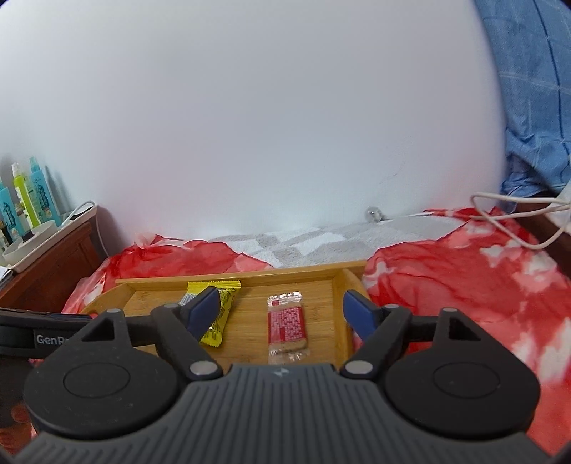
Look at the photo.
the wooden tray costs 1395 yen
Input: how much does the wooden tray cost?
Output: 1395 yen
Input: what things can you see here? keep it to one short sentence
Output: there's a wooden tray with a yellow packet and a red packet in it, red patterned fabric, a grey checked cloth, a white cable, some blue fabric, pens and a black gripper.
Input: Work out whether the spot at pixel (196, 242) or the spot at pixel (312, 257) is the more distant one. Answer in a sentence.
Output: It would be the spot at pixel (196, 242).
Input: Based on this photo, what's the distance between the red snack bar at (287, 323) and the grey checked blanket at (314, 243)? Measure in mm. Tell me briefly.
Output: Estimated: 202 millimeters.
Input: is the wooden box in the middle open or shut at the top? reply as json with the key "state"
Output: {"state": "open"}
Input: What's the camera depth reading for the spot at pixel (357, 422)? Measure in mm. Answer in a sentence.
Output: The spot at pixel (357, 422) sits about 39 millimeters away.
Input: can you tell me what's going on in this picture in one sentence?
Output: a black gripper is reaching toward a light wooden tray holding a couple of small packets, set on red patterned fabric in front of a plain white wall.
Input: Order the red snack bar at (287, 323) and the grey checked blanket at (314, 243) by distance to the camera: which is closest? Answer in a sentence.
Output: The red snack bar is closer to the camera.
